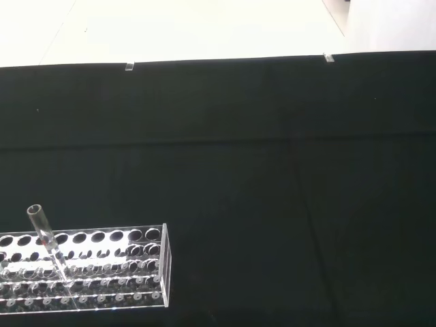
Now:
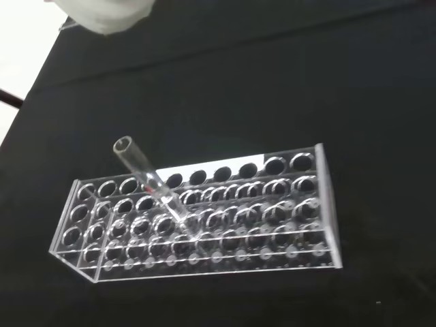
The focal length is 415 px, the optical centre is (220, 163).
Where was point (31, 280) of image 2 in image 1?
out of view
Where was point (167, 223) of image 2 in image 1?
[50, 270]
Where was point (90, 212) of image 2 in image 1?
out of view
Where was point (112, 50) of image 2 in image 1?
[15, 129]
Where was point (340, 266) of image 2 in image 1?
[167, 305]
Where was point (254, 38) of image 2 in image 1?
[135, 142]
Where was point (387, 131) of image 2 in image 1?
[211, 221]
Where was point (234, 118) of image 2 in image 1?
[111, 199]
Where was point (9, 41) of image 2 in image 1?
out of view
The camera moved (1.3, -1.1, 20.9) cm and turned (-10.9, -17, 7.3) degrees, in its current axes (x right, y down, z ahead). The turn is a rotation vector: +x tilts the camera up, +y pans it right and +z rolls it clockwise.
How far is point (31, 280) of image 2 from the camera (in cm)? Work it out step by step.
Match in image 1: out of view, so can't triangulate
Depth by eye ≈ 45.5 cm
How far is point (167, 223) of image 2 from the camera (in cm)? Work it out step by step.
Match in image 1: (50, 270)
Lens distortion: small
With the camera's turn undone = (50, 270) rotated by (10.9, 17, -7.3) degrees = (193, 195)
Disparity in y = 195 - 223 = -28 px
Pixels from centre = 195 - 163 = 32 px
Depth = (focal length · move down - pixels from centre · move ahead) / disparity = (415 · (-1.1) - 32 · 20.9) / (-28) = (-456.5 - 668.8) / (-28) = -1125.3 / (-28) = 40.2 cm
